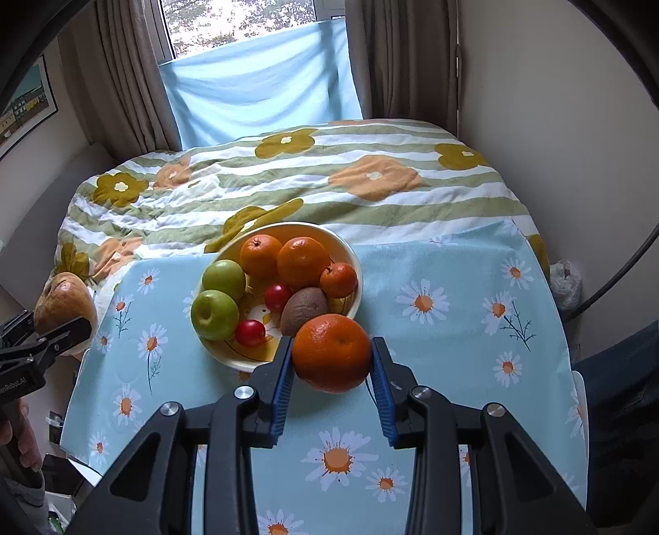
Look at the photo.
How far is the fruit bowl at (354, 257) from me, looking through this camera? (in millimeters)
Answer: 280 millimeters
Depth reading at the table at (453, 329)? (in millimeters)
Answer: 253 millimeters
how far between the striped flowered quilt at (288, 181) and the spot at (141, 367)
(in millimeters)
Answer: 695 millimeters
Is it the striped flowered quilt at (288, 181) or the spot at (396, 106) that's farther from the camera?
Answer: The spot at (396, 106)
I need to know which of the spot at (341, 111) and the spot at (483, 323) is farther from the camera.
Answer: The spot at (341, 111)
Depth ordering question: the spot at (500, 264) in front of the spot at (464, 336) relative to the camera? Yes or no?
Answer: No
Tell me the distance from the viewpoint to the spot at (513, 244). (in millimeters)
Answer: 307 millimeters
